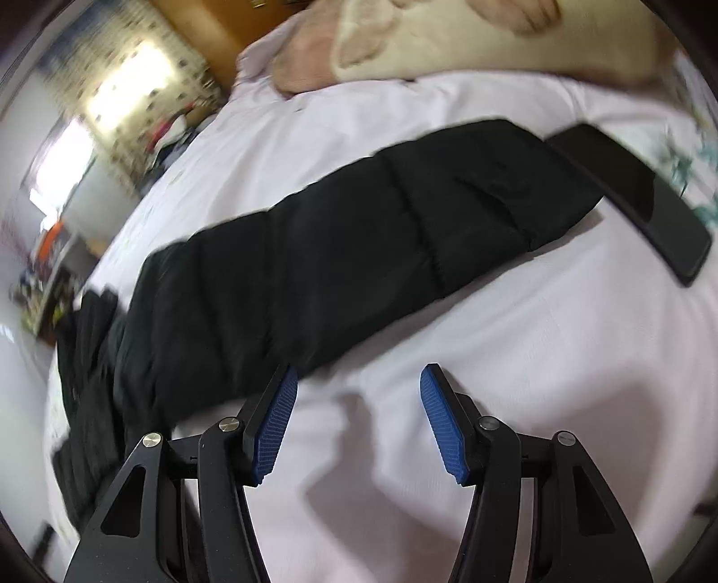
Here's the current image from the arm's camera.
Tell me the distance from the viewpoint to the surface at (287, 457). Looking through the camera, the surface at (287, 457) is about 0.126 m away.
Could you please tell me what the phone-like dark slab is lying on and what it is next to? It is lying on the pale bed covering, next to the end of the black padded garment.
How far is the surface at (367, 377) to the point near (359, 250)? The surface at (367, 377) and the point near (359, 250) are 0.066 m apart.
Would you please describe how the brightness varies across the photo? The window and curtain at the upper left are very bright and washed out, while the rest of the scene is lit more softly.
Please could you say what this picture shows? A black two-fingered gripper with blue pads is held over a pale bed where a black padded garment is spread out beside a dark phone-like object, with a bright window and curtain in the background.
